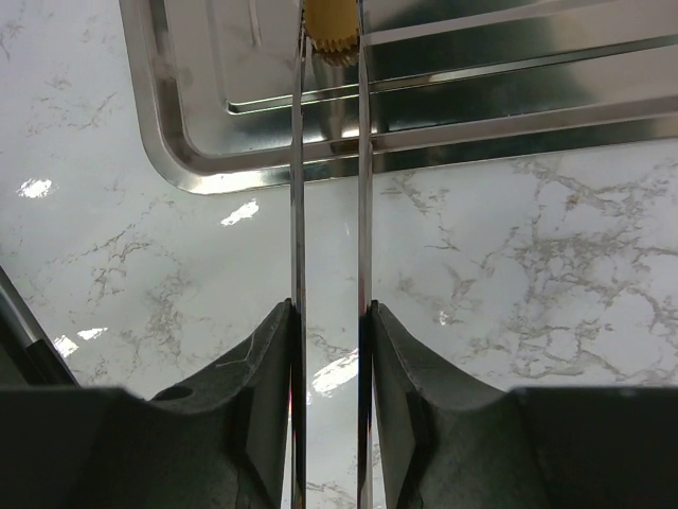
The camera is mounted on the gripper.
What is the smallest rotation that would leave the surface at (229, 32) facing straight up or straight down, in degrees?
1 degree

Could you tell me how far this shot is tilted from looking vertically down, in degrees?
12 degrees

